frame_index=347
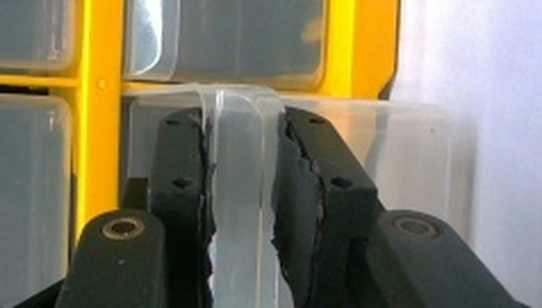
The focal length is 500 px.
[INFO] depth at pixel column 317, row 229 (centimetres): 7.9
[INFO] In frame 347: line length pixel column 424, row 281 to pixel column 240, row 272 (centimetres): 3.9
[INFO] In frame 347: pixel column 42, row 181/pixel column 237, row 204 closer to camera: pixel column 237, row 204
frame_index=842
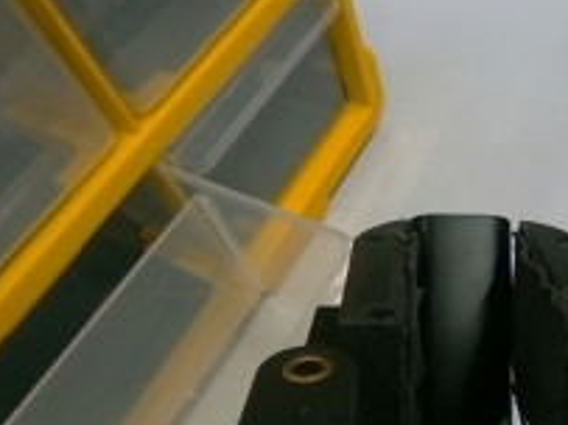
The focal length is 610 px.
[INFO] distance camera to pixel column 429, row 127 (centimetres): 35.4
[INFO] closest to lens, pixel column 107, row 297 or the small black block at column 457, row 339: small black block at column 457, row 339
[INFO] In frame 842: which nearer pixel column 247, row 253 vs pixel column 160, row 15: pixel column 160, row 15
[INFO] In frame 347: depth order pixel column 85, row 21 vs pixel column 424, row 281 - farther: pixel column 85, row 21
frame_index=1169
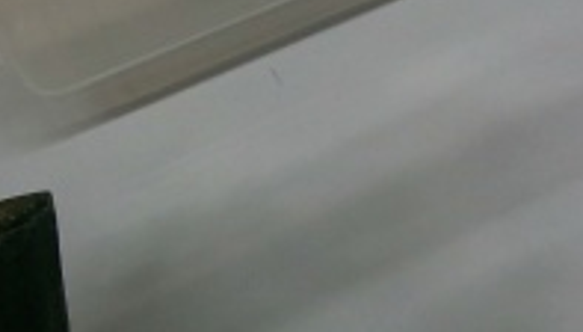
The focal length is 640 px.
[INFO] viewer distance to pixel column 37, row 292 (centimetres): 8.2
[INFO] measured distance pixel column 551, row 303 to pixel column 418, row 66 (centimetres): 6.4
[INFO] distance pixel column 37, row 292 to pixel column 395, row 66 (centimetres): 10.3
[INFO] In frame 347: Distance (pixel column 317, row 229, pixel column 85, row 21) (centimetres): 10.1
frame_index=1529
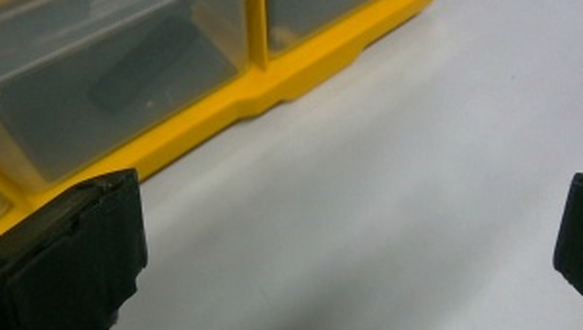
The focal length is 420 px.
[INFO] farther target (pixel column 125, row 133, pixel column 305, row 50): pixel column 305, row 50
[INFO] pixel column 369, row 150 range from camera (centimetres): 21.7
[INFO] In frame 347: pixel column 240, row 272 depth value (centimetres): 9.4
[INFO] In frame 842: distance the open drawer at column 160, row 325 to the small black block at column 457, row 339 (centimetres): 20.2
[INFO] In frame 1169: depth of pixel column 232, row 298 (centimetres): 13.2
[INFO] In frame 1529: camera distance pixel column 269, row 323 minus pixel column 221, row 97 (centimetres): -2.9
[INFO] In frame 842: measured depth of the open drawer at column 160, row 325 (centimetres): 27.3
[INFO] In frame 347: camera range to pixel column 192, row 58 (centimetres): 16.1
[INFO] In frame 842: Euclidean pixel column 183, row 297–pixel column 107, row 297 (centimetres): 4.0
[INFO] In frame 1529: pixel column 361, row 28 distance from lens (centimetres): 22.9
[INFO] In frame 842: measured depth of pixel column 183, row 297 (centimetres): 27.7
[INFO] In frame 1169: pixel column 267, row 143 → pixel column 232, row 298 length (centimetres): 3.7
